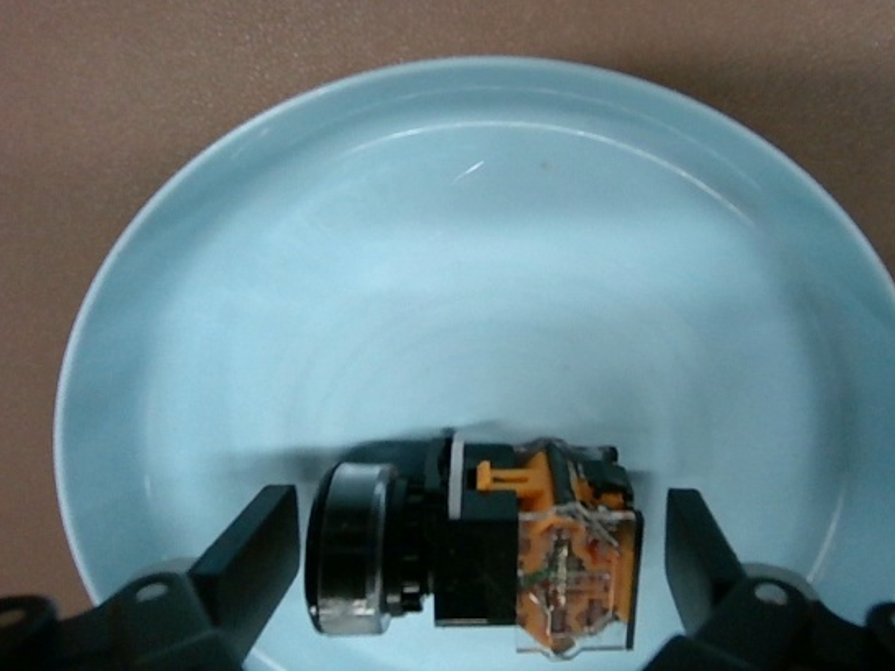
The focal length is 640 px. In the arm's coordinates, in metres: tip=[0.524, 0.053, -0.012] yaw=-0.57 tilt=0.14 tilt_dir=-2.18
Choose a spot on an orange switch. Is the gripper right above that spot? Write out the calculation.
Orange switch: at (535, 556)
Spot straight below the gripper: (481, 524)
Offset right in the picture ≈ 0.014 m
Offset up in the picture ≈ 0.015 m (as if seen from straight overhead; perspective puts the point's pixel below the landing spot)
Picture right, in the arm's axes = (cos(yaw), sin(yaw)) = (cos(-0.57), sin(-0.57)) = (0.842, -0.540)
Picture up, in the arm's axes = (-sin(yaw), cos(yaw)) = (0.540, 0.842)
Move = offset right × picture right + offset up × picture up = 0.014 × (0.842, -0.540) + 0.015 × (0.540, 0.842) = (0.020, 0.005) m
Goal = tip + move = (0.524, 0.053) + (0.020, 0.005) = (0.544, 0.058) m
Distance to move = √(0.020² + 0.005²) = 0.021 m
Lined up (within 0.02 m)? 0.021 ≥ 0.02, so no
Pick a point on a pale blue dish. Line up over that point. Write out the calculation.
Pale blue dish: at (484, 259)
Spot straight below the gripper: (481, 524)
Offset right in the picture ≈ 0.004 m
Offset up in the picture ≈ 0.071 m
Picture right, in the arm's axes = (cos(yaw), sin(yaw)) = (cos(-0.57), sin(-0.57)) = (0.842, -0.540)
Picture up, in the arm's axes = (-sin(yaw), cos(yaw)) = (0.540, 0.842)
Move = offset right × picture right + offset up × picture up = 0.004 × (0.842, -0.540) + 0.071 × (0.540, 0.842) = (0.042, 0.058) m
Goal = tip + move = (0.524, 0.053) + (0.042, 0.058) = (0.566, 0.111) m
Distance to move = √(0.042² + 0.058²) = 0.072 m
Lined up before moving (within 0.02 m)? 0.072 ≥ 0.02, so no
